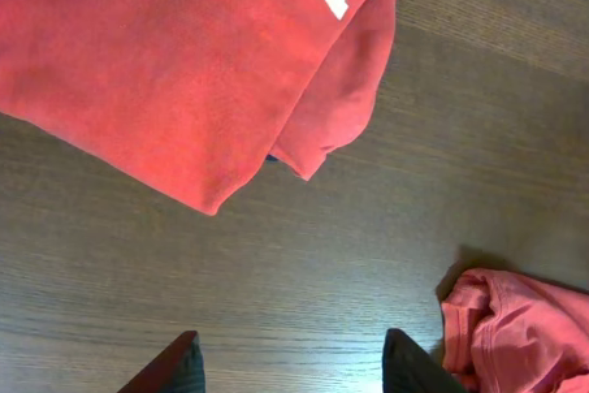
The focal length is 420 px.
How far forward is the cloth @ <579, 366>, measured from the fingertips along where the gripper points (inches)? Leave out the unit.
8.1
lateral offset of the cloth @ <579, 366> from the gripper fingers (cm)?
right by 25.8
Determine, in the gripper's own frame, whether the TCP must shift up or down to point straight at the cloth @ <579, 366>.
down
